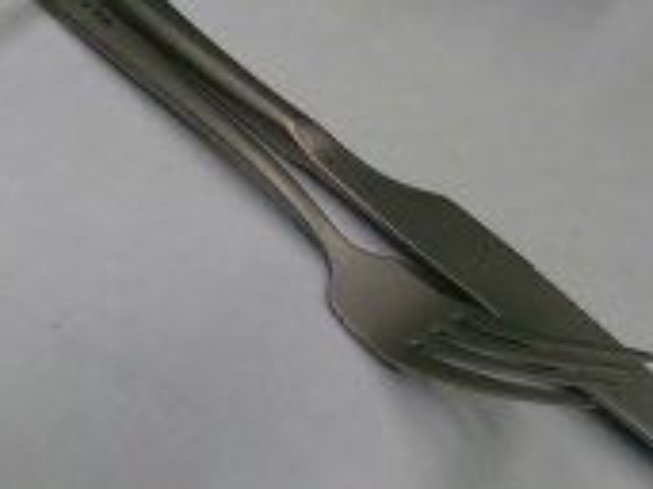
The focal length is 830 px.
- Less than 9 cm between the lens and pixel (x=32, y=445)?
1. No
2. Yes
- 1
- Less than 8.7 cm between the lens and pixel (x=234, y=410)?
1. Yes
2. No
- 2
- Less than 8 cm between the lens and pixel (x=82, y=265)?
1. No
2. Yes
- 1
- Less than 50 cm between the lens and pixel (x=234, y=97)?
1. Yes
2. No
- 1
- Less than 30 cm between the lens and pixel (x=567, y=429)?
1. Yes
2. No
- 1
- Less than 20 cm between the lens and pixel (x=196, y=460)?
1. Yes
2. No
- 1
